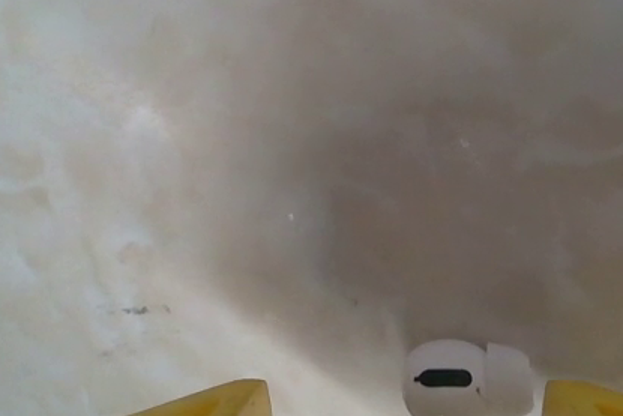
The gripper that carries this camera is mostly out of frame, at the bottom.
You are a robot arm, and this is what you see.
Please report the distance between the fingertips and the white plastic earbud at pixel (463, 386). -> 0.4 in
